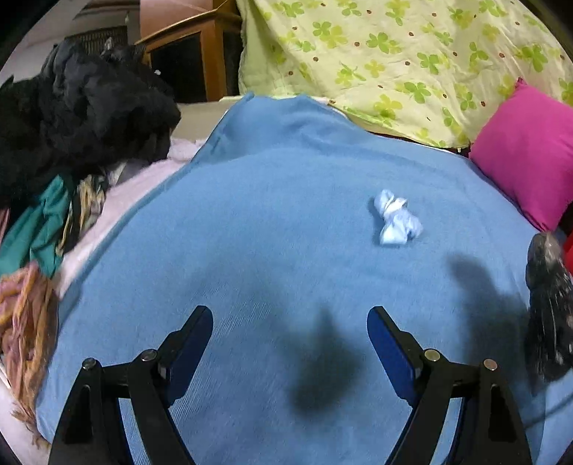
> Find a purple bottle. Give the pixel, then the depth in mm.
This image doesn't seem to have a purple bottle in it.
> What's the z-distance of the point at (176, 305) from the camera? Use mm. A rough figure will do.
173 mm
